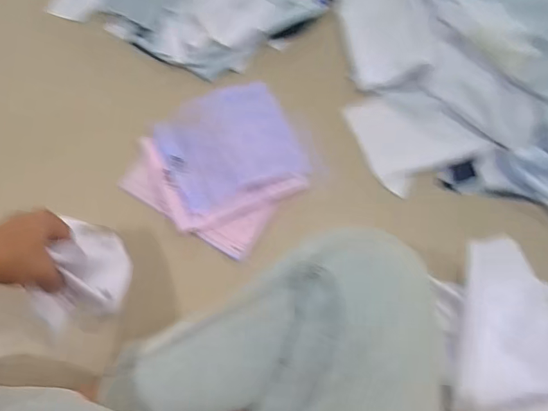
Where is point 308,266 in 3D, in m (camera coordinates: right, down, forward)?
(0.030, 0.056, 0.416)

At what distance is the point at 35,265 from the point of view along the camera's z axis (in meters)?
0.40

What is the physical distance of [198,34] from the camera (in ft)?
2.19

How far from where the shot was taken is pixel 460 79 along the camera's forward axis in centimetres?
64.6

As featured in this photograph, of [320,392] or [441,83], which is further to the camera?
[441,83]

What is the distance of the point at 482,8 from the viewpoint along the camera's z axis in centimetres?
66.7

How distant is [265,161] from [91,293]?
285 mm

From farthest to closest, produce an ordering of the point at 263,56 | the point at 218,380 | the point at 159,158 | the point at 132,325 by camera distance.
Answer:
1. the point at 263,56
2. the point at 159,158
3. the point at 132,325
4. the point at 218,380

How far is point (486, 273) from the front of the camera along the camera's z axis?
61.4 centimetres

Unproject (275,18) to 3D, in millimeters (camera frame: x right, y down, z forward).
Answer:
(1, -292, 687)

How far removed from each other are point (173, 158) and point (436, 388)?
0.41 meters

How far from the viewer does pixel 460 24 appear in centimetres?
65.8

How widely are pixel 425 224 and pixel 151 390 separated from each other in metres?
0.41

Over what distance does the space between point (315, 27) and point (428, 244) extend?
0.37 m

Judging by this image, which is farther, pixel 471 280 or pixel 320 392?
pixel 471 280

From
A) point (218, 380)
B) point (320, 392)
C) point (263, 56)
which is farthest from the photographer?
point (263, 56)

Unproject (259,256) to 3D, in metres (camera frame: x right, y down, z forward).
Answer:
(-0.021, 0.067, 0.585)

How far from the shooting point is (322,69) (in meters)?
0.69

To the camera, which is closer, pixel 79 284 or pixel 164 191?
pixel 79 284

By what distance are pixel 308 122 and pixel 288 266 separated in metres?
0.31

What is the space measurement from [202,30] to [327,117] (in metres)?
0.23

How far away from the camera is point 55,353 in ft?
1.76

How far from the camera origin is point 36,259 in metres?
0.40
